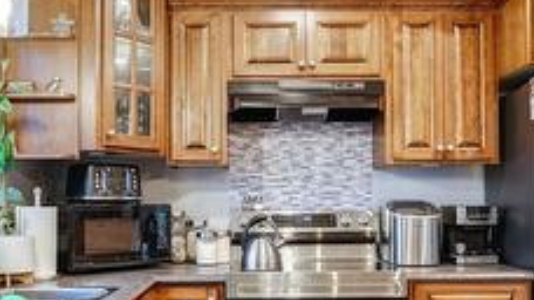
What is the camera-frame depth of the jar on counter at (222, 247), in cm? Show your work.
Opposite edges: (223, 230), (223, 265)
True size across the line of sight ≈ 17.5 cm
Apparent size = 265 − 230 = 35 px
Focal length ≈ 660 px
Depth = focal length × true size / apparent size = 660 × 17.5 / 35 = 330.0 cm
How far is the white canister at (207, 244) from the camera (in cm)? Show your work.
Opposite edges: (206, 227), (206, 266)
True size across the line of sight ≈ 19.3 cm
Apparent size = 266 − 227 = 39 px
Depth = focal length × true size / apparent size = 660 × 19.3 / 39 = 326.6 cm
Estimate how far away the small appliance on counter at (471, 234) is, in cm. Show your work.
Opposite edges: (471, 204), (471, 264)
True size across the line of sight ≈ 31.3 cm
Apparent size = 264 − 204 = 60 px
Depth = focal length × true size / apparent size = 660 × 31.3 / 60 = 344.3 cm
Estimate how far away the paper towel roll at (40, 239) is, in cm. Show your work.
Opposite edges: (36, 205), (36, 280)
True size across the line of sight ≈ 30.5 cm
Apparent size = 280 − 205 = 75 px
Depth = focal length × true size / apparent size = 660 × 30.5 / 75 = 268.4 cm
